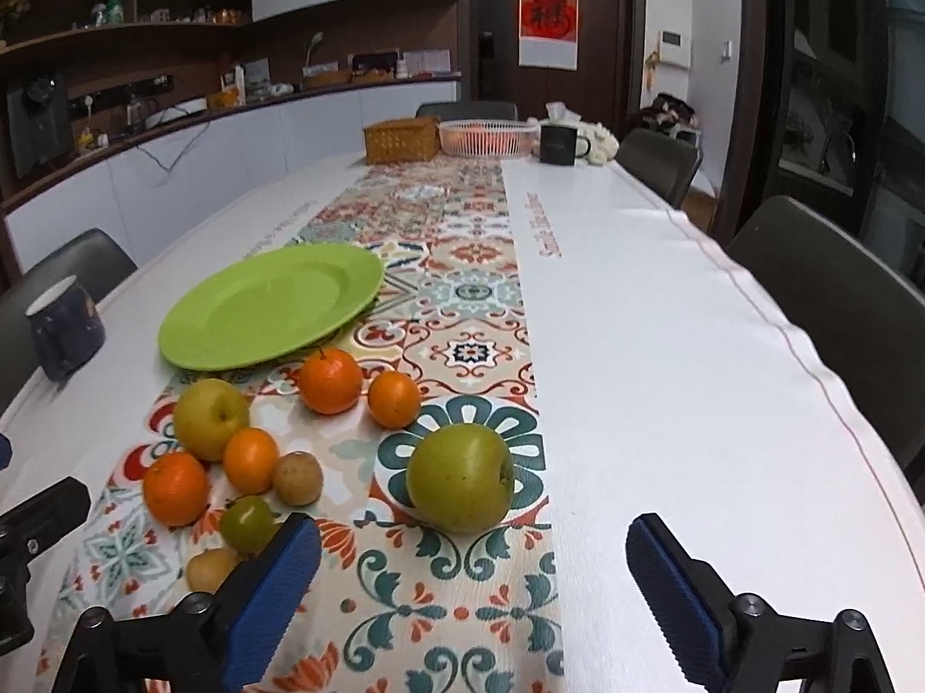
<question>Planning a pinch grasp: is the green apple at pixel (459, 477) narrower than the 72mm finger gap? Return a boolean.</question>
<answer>True</answer>
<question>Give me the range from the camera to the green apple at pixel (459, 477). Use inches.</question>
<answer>6.6in.</answer>
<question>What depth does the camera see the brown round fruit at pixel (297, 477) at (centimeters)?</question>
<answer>19.0cm.</answer>
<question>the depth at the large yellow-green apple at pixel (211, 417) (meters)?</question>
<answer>0.198m.</answer>
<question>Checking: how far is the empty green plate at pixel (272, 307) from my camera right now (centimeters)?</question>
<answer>34.6cm.</answer>
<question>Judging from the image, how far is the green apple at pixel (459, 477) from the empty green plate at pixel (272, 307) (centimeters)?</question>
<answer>27.8cm.</answer>
